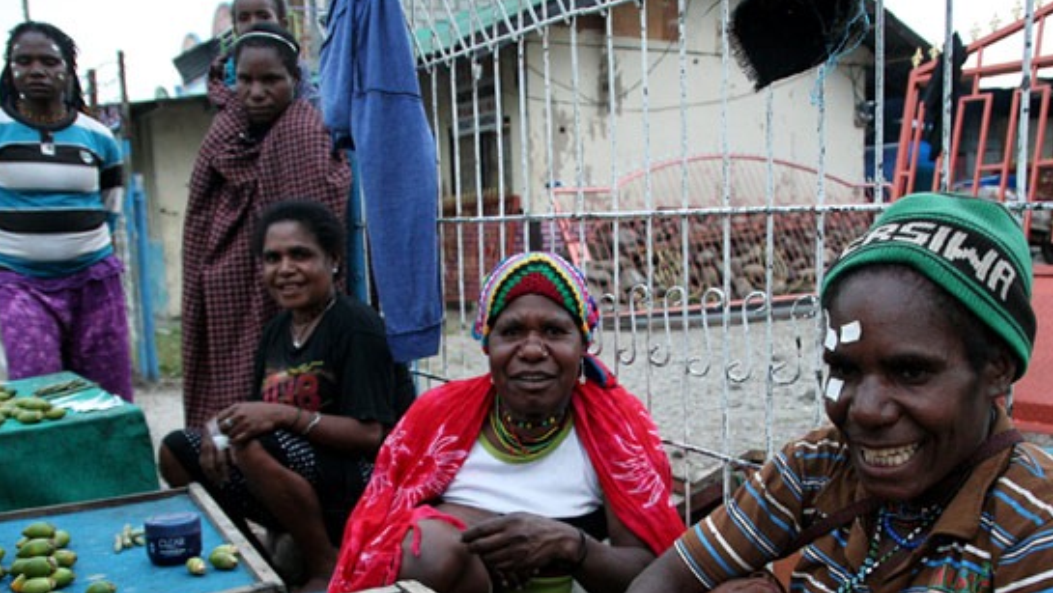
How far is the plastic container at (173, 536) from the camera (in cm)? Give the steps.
Endpoints: (144, 538), (202, 538)
Real size ≈ 16.7 cm
Apparent size = 202 - 144 = 58 px
Focal length ≈ 920 px
Depth = focal length * real size / apparent size = 920 * 16.7 / 58 = 264.9 cm
